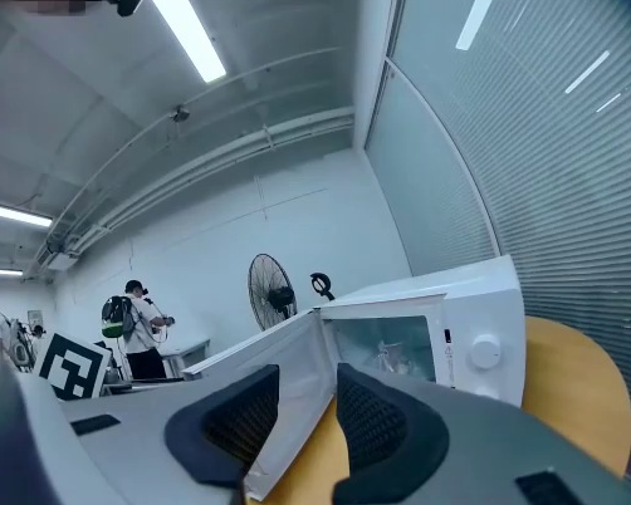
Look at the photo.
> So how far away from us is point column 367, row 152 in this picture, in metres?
1.974 m.
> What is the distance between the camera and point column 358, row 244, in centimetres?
205.6 cm.
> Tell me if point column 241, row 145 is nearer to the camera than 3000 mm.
Yep.
